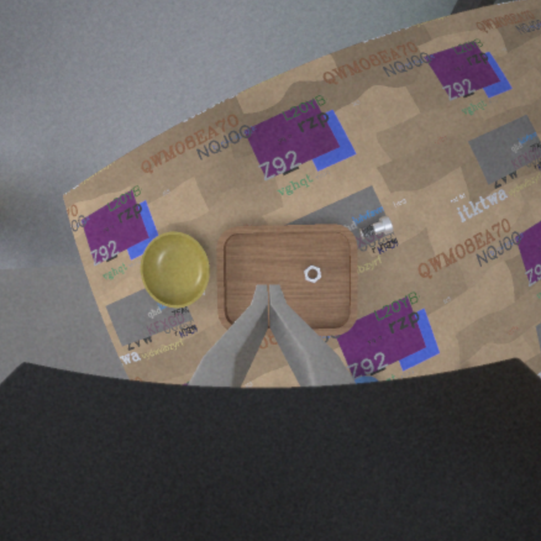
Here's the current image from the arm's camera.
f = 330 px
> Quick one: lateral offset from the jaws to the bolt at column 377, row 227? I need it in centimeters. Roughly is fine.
11 cm to the right.
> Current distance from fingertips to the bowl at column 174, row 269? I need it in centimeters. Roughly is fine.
24 cm.
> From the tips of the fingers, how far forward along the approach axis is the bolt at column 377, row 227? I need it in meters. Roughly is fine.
0.18 m.
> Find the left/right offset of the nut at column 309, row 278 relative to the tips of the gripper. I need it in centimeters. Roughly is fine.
5 cm to the right.
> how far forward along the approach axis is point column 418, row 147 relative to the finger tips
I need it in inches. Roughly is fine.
8 in.
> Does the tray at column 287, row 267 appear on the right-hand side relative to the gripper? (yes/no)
Yes.
